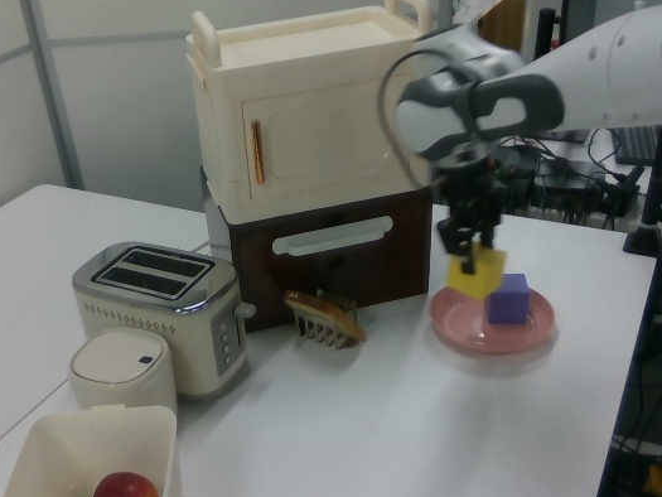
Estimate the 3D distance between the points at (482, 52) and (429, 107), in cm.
12.6
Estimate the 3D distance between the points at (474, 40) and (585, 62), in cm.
26.1
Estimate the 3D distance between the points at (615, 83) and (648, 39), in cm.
4.8
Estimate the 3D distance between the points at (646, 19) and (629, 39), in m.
0.021
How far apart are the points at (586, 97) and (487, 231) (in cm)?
43.5
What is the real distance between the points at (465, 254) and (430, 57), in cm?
29.5
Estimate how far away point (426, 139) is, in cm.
92.5
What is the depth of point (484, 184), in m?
1.084
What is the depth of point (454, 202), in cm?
109.9
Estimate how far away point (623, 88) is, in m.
0.703
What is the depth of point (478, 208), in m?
1.128
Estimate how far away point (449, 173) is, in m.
1.094
